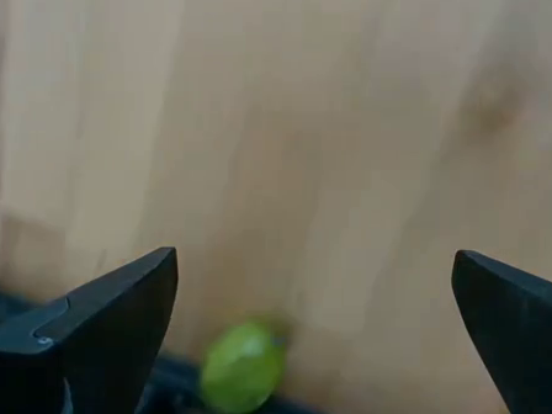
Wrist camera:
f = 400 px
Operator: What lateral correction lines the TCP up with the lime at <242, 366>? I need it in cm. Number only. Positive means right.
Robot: -2.3
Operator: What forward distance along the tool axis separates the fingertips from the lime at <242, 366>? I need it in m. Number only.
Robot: 0.077
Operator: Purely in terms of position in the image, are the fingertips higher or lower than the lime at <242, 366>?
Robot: higher
